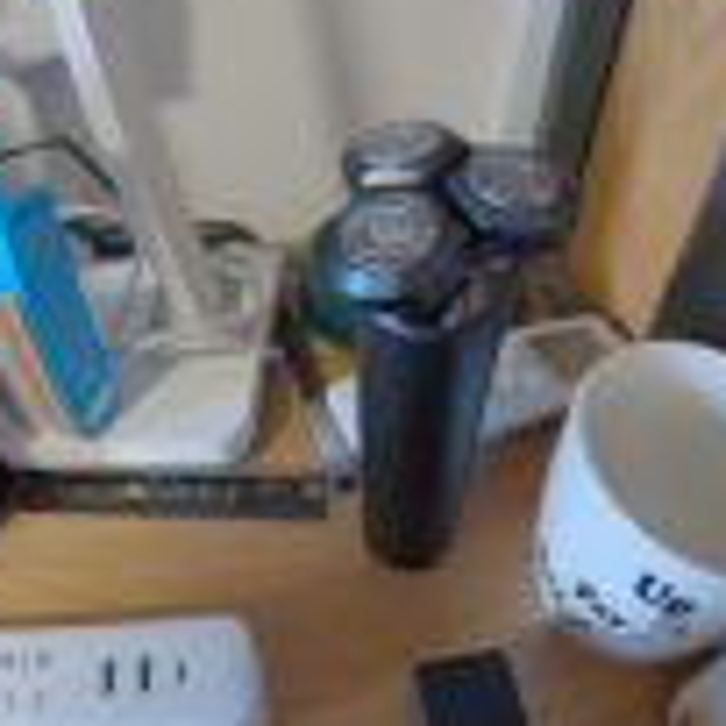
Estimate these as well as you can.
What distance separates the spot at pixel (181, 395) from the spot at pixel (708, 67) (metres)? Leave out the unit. 0.275
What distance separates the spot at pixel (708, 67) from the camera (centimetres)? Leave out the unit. 22.3
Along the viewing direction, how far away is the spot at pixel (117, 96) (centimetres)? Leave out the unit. 20.5
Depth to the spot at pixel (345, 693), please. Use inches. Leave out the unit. 7.9
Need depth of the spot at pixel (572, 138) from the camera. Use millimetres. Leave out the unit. 344
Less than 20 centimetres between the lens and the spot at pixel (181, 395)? no
